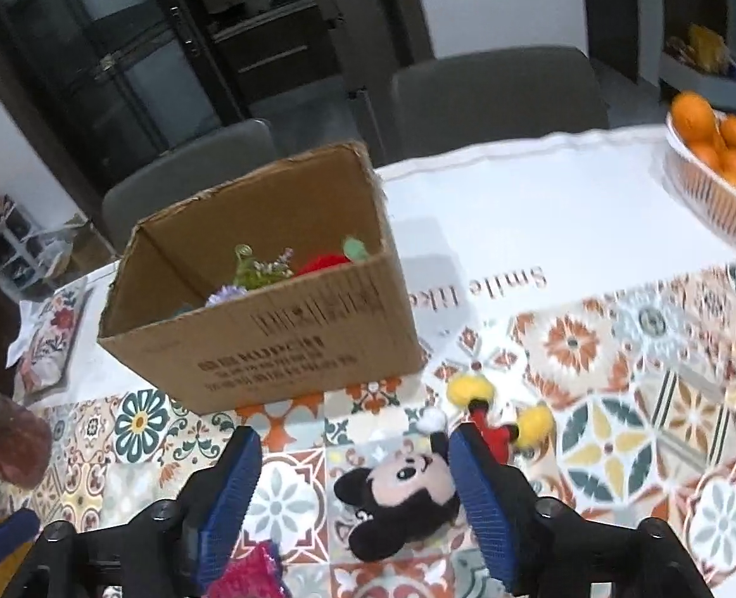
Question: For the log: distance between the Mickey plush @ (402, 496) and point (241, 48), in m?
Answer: 3.335

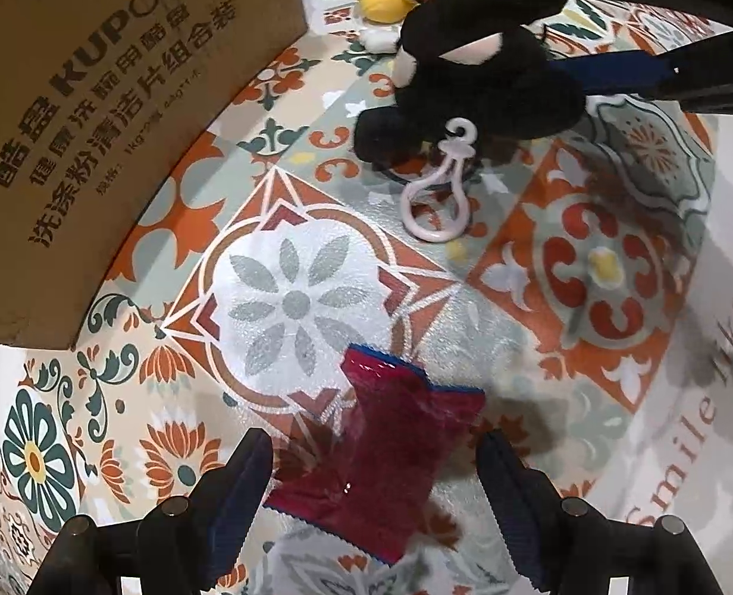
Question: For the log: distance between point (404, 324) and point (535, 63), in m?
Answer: 0.111

